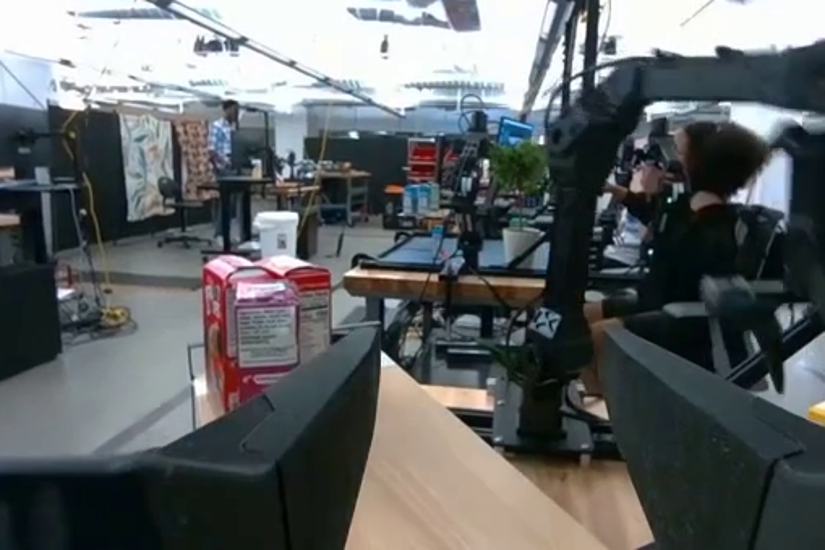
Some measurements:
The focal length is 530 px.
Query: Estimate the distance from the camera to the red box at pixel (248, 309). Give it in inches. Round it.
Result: about 16 inches
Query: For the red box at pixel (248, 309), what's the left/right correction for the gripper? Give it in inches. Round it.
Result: left 6 inches
